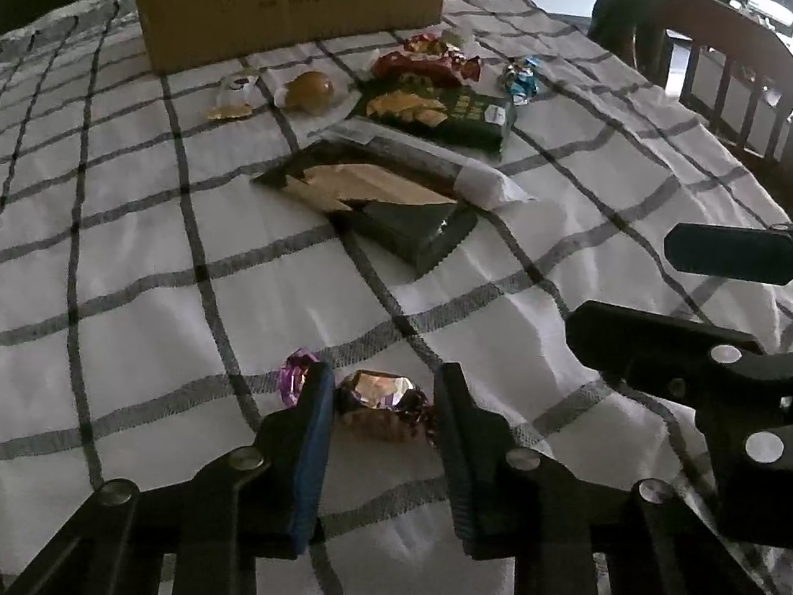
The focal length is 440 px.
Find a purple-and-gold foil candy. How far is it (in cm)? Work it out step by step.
Location: (290, 366)
Opposite edges: (281, 399), (306, 349)
Size in the image = sqrt((306 - 281)**2 + (399 - 349)**2) = 56 px
Physical size ~ 1.8 cm
Distance = focal length * physical size / size in the image = 440 * 1.8 / 56 = 14.1 cm
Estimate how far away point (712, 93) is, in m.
1.43
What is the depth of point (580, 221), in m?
0.19
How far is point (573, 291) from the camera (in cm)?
16.5
